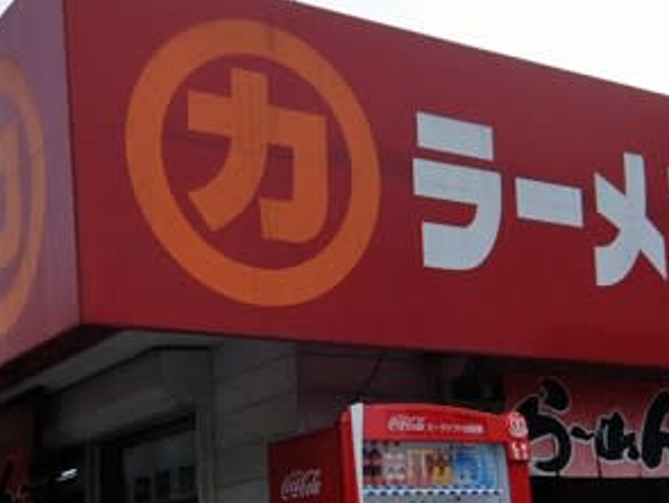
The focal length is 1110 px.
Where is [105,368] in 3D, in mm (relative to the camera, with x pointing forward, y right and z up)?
(8234, -1702, -870)

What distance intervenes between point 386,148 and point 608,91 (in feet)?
6.49

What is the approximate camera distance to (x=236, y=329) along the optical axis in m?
5.55

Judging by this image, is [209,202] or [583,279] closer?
[209,202]

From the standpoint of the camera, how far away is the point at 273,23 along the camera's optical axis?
611cm

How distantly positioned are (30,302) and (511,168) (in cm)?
297

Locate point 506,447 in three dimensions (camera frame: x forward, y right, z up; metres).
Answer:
(6.51, 1.02, -1.16)

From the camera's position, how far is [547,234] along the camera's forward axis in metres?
6.88

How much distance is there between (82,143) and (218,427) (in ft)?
9.36

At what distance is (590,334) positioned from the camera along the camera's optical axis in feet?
22.6

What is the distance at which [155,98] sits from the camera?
560 cm

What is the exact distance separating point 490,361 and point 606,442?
1193 mm

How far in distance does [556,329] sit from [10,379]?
334 centimetres

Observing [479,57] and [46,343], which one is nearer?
[46,343]

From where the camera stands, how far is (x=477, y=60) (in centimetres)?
690

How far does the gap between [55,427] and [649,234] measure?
5.02 m

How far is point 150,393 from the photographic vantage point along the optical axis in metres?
7.62

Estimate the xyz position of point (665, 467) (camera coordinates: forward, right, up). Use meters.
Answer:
(8.03, 2.44, -1.59)

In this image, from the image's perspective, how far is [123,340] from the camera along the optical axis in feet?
23.8

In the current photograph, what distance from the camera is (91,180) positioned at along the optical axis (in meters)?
5.27

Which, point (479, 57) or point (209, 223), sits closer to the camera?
point (209, 223)
